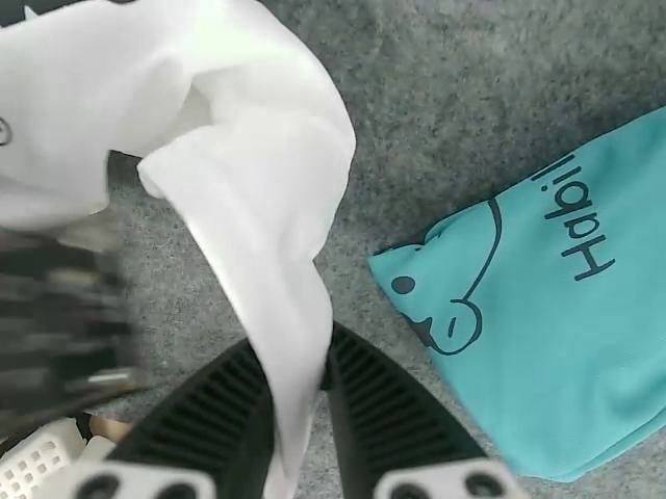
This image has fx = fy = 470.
the spot at [446, 217] camera range: 0.219 m
which farther the spot at [190, 465] or the spot at [538, 348]: the spot at [538, 348]
distance camera to the spot at [434, 42]: 0.191 m
the spot at [503, 410] depth (from camera): 0.231 m
